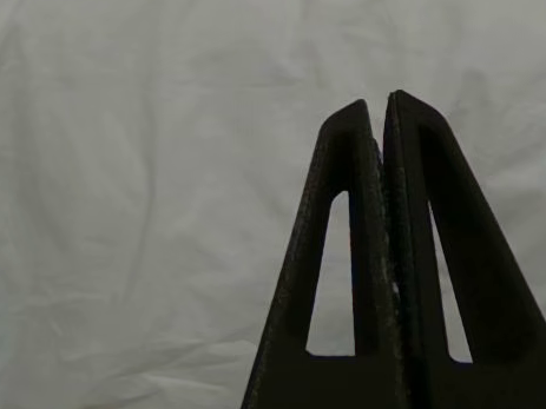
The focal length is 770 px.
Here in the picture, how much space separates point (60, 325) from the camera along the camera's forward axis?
0.505 metres

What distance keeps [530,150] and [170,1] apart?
0.783ft

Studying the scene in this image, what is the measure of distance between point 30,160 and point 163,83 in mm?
99

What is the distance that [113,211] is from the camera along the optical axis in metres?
0.475

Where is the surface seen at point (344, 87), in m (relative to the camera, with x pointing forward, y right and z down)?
(0.458, 0.045, -0.072)

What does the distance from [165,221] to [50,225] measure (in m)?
0.079

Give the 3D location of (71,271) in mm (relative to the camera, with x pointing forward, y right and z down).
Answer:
(491, -126, 41)

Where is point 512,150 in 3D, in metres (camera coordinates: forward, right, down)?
(0.434, 0.139, -0.032)

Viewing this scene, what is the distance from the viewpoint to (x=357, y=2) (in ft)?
1.535

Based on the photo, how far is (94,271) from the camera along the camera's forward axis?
0.484m

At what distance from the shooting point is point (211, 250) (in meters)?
0.465

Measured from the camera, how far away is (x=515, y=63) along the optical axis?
17.31 inches

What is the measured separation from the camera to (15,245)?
51.0 cm

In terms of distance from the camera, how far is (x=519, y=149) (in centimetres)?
43.1

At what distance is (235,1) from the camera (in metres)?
0.477
